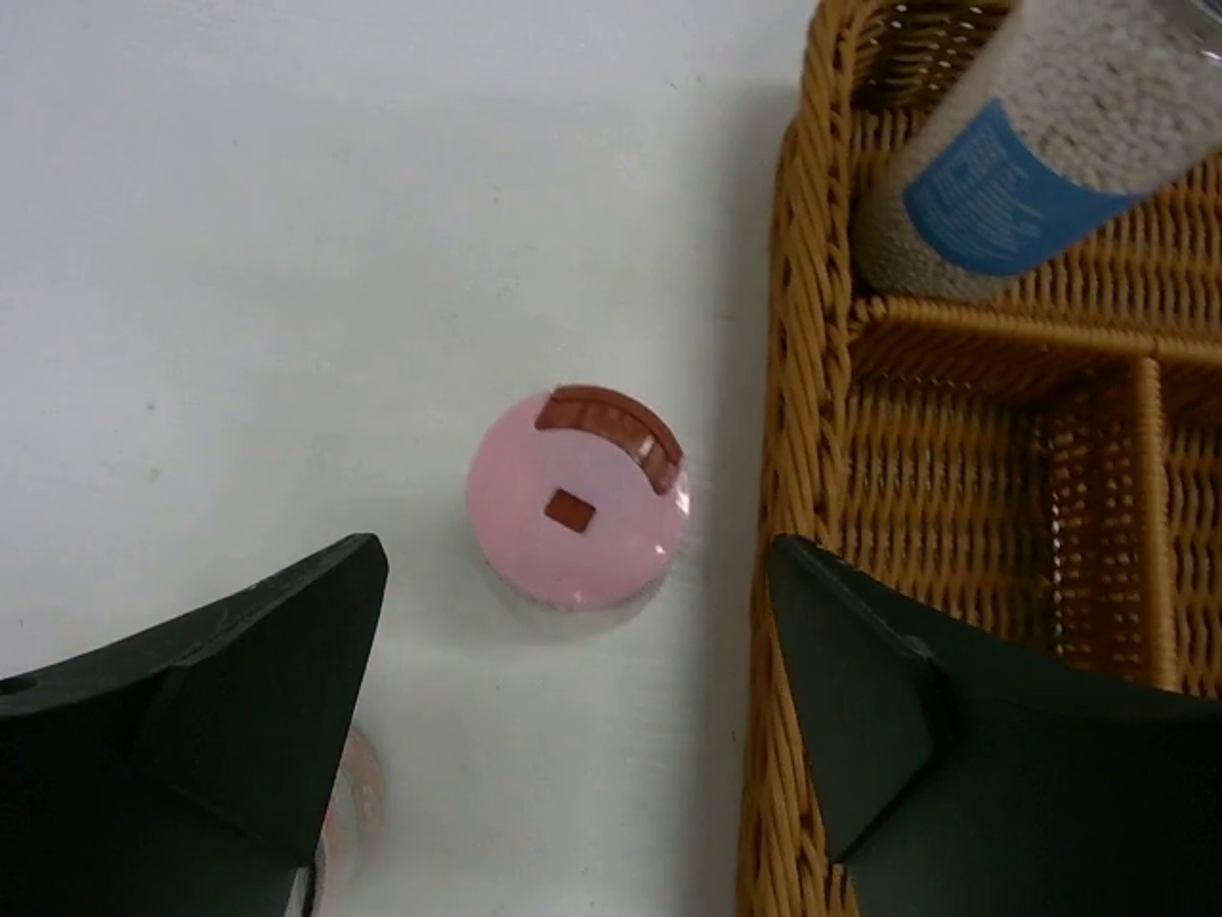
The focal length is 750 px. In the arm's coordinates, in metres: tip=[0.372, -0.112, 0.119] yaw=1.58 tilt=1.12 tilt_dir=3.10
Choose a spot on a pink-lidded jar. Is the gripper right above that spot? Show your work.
Pink-lidded jar: at (579, 497)
Where the gripper would land: (573, 553)
Gap right in the image: about 0.001 m
Gap up in the image: about 0.012 m
Image right, in the arm's axes = (cos(yaw), sin(yaw)) = (cos(1.58), sin(1.58)) = (-0.009, 1.000)
Image up, in the arm's axes = (-sin(yaw), cos(yaw)) = (-1.000, -0.009)
Move = gap right * image right + gap up * image up = 0.001 * (-0.009, 1.000) + 0.012 * (-1.000, -0.009) = (-0.012, 0.001) m
Goal = tip + move = (0.372, -0.112) + (-0.012, 0.001) = (0.360, -0.111) m
Length of the move = sqrt((-0.012)^2 + 0.001^2) = 0.012 m
Lined up (within 0.02 m)? 0.012 < 0.02, so yes
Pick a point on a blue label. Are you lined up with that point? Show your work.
Blue label: at (995, 211)
Where the gripper would land: (573, 553)
Gap right in the image: about 0.117 m
Gap up in the image: about 0.098 m
Image right, in the arm's axes = (cos(yaw), sin(yaw)) = (cos(1.58), sin(1.58)) = (-0.009, 1.000)
Image up, in the arm's axes = (-sin(yaw), cos(yaw)) = (-1.000, -0.009)
Move = gap right * image right + gap up * image up = 0.117 * (-0.009, 1.000) + 0.098 * (-1.000, -0.009) = (-0.099, 0.116) m
Goal = tip + move = (0.372, -0.112) + (-0.099, 0.116) = (0.273, 0.004) m
Length of the move = sqrt((-0.099)^2 + 0.116^2) = 0.153 m
Lined up (within 0.02 m)? 0.153 >= 0.02, so no
